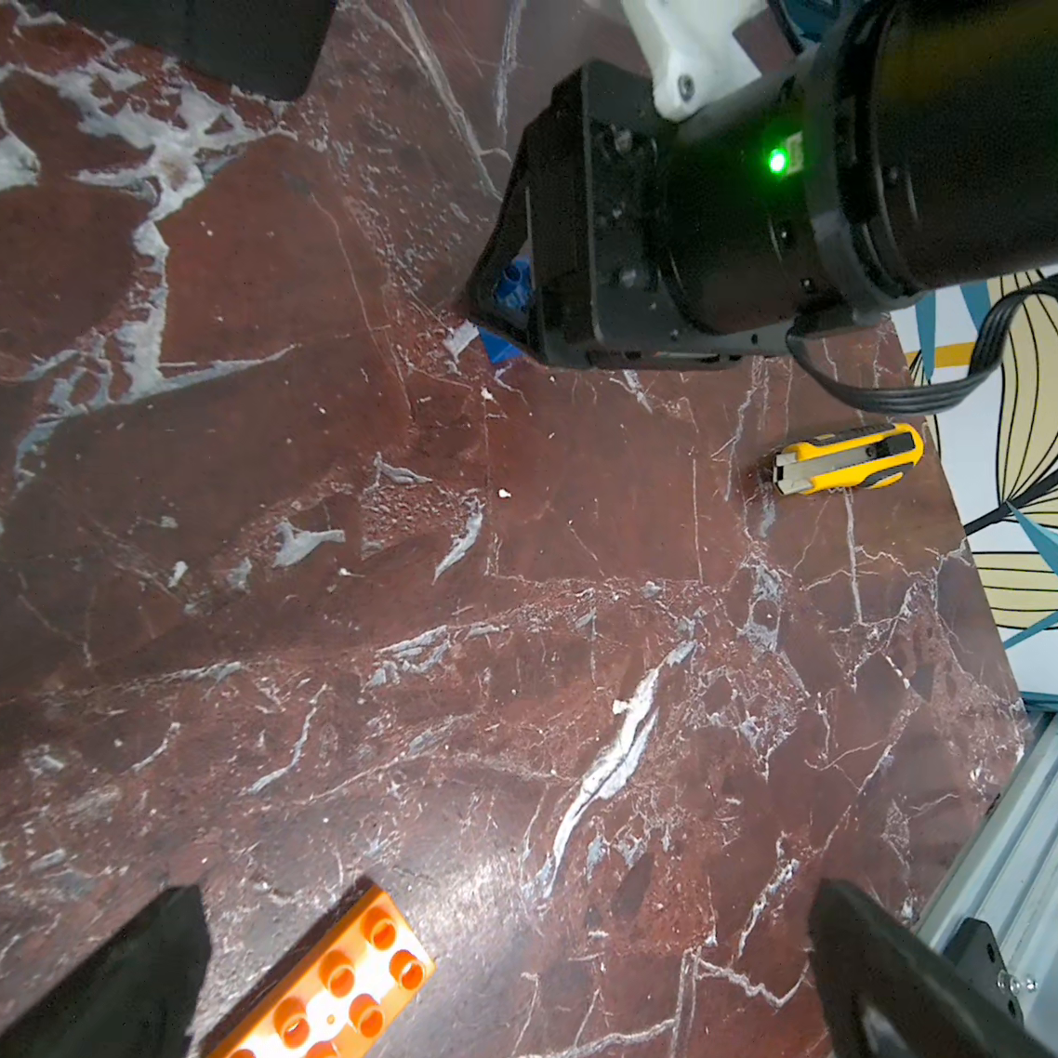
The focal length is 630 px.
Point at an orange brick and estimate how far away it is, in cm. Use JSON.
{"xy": [315, 1005], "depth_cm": 18.6}
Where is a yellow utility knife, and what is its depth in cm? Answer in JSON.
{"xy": [849, 456], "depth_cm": 37.7}
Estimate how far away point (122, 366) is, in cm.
19.5
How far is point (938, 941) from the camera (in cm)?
36.4
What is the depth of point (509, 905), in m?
0.234
